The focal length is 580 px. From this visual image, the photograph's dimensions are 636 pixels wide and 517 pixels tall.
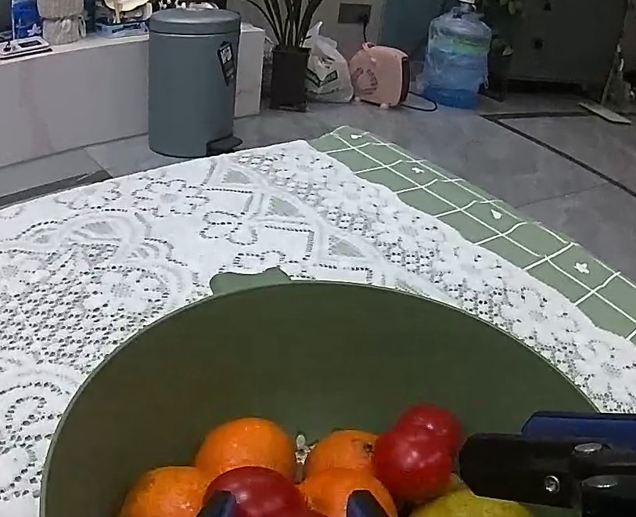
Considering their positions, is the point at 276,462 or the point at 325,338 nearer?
the point at 276,462

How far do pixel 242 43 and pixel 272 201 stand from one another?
1.417m

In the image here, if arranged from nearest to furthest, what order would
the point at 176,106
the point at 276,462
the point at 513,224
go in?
the point at 276,462, the point at 513,224, the point at 176,106

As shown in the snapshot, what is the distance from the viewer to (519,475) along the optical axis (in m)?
0.139

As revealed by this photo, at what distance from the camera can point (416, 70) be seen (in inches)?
98.31

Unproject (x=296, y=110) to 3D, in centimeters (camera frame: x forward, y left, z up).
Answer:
(203.7, 7.3, 53.1)

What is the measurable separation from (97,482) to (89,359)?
144 millimetres

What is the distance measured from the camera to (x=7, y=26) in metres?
1.519

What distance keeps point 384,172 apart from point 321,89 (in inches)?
64.19

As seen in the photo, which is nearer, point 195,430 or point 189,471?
point 189,471

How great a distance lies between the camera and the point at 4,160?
145.6 cm

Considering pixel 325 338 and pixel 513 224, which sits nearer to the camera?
pixel 325 338

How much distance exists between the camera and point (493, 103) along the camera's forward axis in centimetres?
259.4

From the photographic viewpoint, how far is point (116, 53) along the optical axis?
5.020 ft

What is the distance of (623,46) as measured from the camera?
347.0 centimetres

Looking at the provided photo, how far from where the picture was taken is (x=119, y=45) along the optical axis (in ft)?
5.006

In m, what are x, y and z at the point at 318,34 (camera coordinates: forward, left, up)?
(2.201, -0.011, 0.894)

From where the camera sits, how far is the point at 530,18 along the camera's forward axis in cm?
253.9

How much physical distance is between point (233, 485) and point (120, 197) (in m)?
0.354

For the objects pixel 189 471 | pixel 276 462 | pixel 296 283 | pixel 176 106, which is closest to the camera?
pixel 189 471

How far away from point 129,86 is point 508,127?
1506 mm

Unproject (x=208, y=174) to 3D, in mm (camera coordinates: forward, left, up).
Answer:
(523, 98, 78)

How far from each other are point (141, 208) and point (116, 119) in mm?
1312
